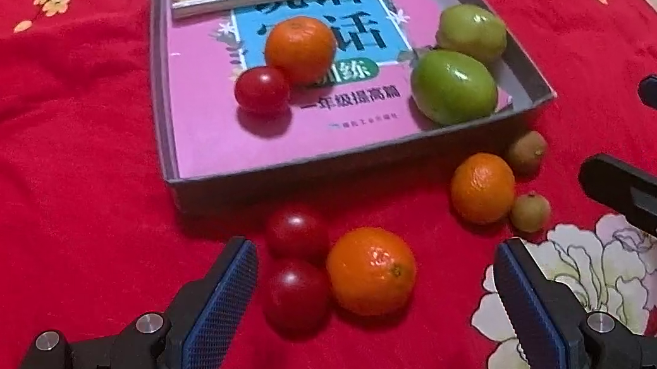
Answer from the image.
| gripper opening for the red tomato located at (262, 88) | 2.9 cm |
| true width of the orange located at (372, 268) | 3.7 cm |
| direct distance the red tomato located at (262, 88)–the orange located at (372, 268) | 10.2 cm |
